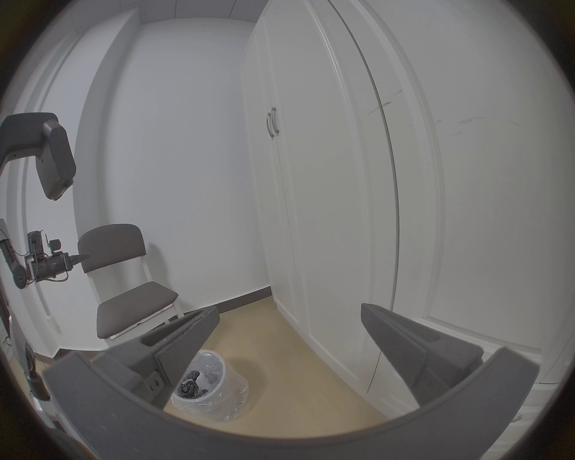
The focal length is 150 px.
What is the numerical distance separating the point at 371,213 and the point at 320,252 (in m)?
0.209

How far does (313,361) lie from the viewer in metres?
0.612

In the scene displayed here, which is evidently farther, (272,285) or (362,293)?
(272,285)

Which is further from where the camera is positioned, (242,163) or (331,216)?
(242,163)

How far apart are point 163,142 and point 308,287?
48.09 inches

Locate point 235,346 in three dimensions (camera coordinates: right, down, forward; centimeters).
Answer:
(-30.3, 66.7, 74.5)

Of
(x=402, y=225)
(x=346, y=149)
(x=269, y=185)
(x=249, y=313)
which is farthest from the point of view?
(x=249, y=313)

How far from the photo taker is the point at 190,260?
940mm

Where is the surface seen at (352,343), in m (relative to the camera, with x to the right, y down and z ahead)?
(0.193, 0.334, 0.375)

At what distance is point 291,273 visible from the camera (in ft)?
2.164

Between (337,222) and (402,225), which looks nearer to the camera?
(402,225)

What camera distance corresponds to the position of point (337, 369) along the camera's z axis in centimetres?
47.3

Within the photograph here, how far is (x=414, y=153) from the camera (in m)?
0.172

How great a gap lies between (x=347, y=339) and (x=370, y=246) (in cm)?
32.3

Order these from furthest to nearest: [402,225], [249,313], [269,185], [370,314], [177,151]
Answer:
[249,313] > [177,151] > [269,185] > [402,225] > [370,314]

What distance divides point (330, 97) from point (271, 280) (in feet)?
3.107

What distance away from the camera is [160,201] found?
2.676ft

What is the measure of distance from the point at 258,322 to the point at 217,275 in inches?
17.25

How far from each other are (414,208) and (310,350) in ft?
2.683

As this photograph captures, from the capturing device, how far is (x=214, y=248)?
3.324 feet

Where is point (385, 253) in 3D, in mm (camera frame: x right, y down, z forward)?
(181, 41, 256)

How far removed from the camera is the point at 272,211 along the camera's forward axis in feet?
2.272

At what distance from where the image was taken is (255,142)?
71.9 centimetres
